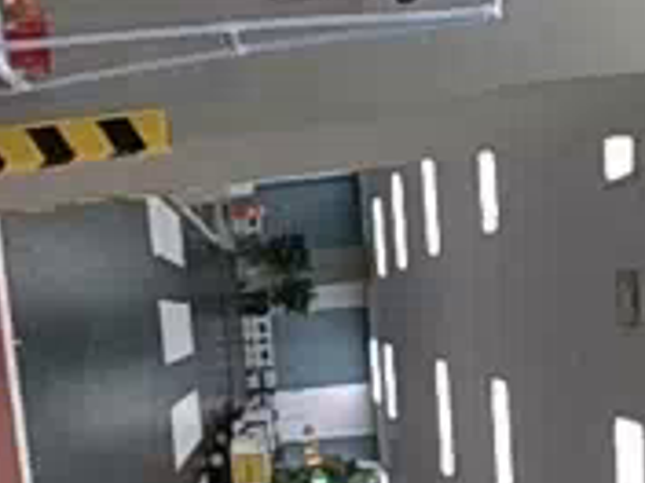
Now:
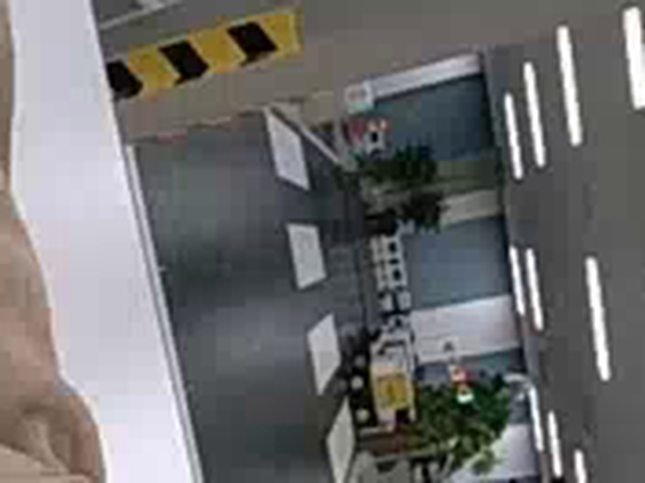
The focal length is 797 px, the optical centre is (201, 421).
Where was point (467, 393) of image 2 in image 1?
[321, 477]
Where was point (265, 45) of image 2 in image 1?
[134, 141]
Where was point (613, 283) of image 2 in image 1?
[460, 386]
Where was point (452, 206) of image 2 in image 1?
[321, 294]
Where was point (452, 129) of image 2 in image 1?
[326, 223]
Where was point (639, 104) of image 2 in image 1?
[488, 229]
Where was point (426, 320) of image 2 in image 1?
[290, 400]
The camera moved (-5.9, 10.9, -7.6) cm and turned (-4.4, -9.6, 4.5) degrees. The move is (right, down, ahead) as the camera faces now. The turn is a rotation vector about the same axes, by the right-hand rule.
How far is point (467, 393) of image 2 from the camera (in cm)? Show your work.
In image 1: (321, 477)
Lens distortion: small
Without the rotation = (321, 477) rotated by (4.4, 9.6, -4.5) degrees = (464, 401)
Shift in y = 401 − 393 = 8 px, too small to triangulate
Depth by eye ≈ 906.9 cm
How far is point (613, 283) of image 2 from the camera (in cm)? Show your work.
In image 1: (460, 386)
Lens distortion: small
Without the rotation = (460, 386) rotated by (4.4, 9.6, -4.5) degrees = (614, 292)
Shift in y = 292 − 283 = 9 px, too small to triangulate
Depth by eye ≈ 718.5 cm
